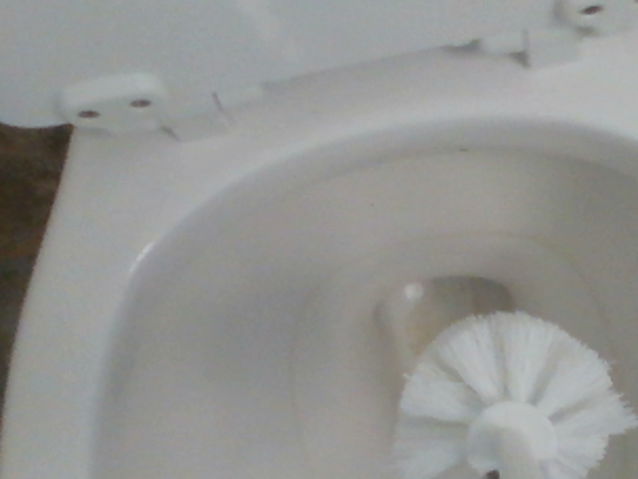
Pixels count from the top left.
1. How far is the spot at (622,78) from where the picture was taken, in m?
Roughly 0.493 metres from the viewpoint.
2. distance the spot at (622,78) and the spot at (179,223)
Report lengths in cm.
Roughly 18.4 centimetres in a straight line.
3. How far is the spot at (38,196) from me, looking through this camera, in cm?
It's roughly 93.5 centimetres from the lens.
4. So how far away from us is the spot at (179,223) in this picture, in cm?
About 51.2 centimetres from the camera.
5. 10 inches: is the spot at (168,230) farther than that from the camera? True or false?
True
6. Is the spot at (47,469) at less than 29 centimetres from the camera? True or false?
False
